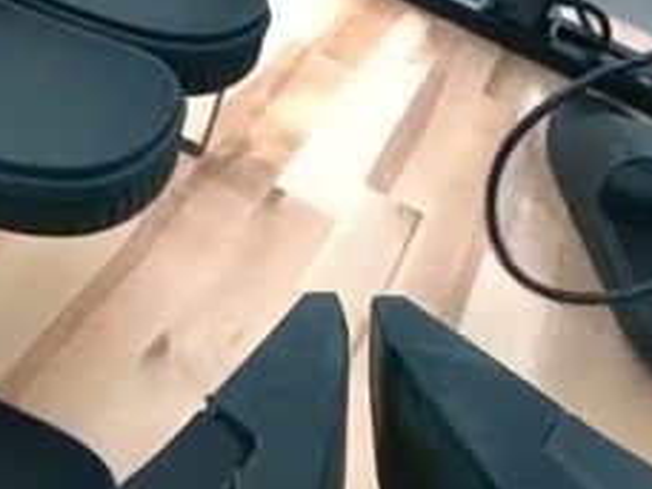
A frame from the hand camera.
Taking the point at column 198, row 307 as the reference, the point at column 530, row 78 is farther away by 10 in.
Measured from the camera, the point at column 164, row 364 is 16 in away.
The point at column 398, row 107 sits 24 in from the camera.
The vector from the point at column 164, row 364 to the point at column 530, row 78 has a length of 16 in.
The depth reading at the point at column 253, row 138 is 22 in.
